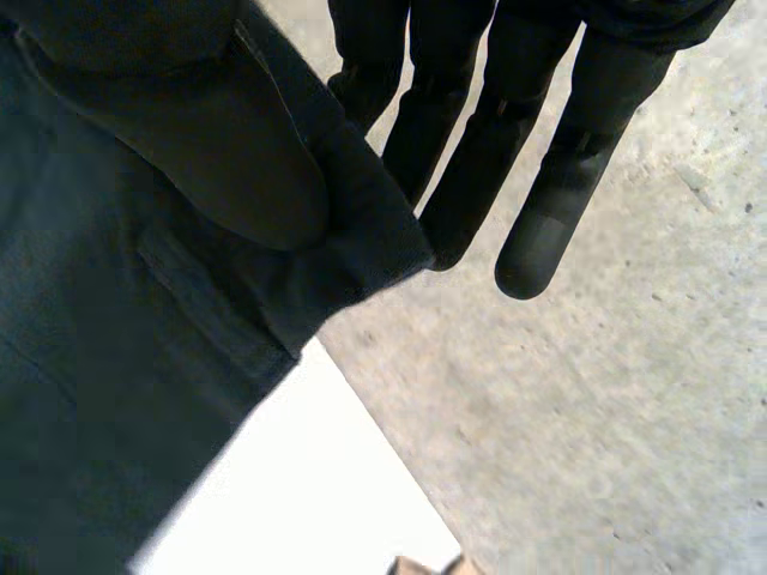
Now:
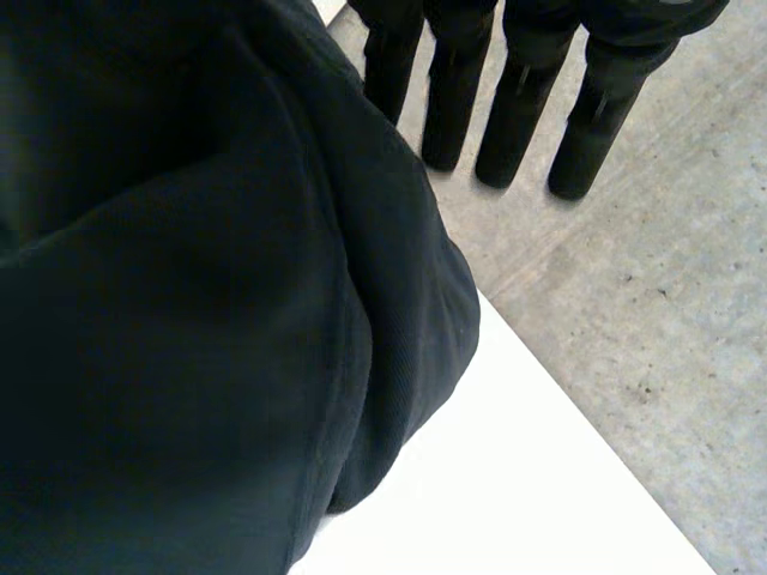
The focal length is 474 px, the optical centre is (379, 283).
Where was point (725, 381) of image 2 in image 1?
[416, 332]
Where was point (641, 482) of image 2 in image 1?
[362, 401]
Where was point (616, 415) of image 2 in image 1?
[349, 354]
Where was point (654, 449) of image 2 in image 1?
[371, 379]
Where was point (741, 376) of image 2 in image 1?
[426, 329]
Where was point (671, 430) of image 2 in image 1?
[382, 366]
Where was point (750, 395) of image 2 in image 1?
[430, 342]
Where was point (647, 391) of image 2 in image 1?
[370, 338]
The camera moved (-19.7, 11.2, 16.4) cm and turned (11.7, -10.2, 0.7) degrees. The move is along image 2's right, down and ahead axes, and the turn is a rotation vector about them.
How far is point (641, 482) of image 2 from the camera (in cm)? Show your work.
In image 1: (362, 401)
Lens distortion: small
With the camera's turn undone = (362, 401) rotated by (-11.7, 10.2, -0.7) degrees = (451, 513)
Disparity in x = 451 - 641 = -190 px
Pixels from centre = 451 - 379 = 72 px
Depth = (focal length × move right - pixels from centre × move ahead) / disparity = (474 × (-19.7) - 72 × 16.4) / (-190) = (-9337.8 - 1180.8) / (-190) = -10518.6 / (-190) = 55.4 cm
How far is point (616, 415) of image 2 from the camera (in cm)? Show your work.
In image 1: (349, 354)
Lens distortion: small
With the camera's turn undone = (349, 354) rotated by (-11.7, 10.2, -0.7) degrees = (436, 458)
Disparity in x = 436 - 616 = -180 px
Pixels from centre = 436 - 379 = 57 px
Depth = (focal length × move right - pixels from centre × move ahead) / disparity = (474 × (-19.7) - 57 × 16.4) / (-180) = (-9337.8 - 934.8) / (-180) = -10272.6 / (-180) = 57.1 cm
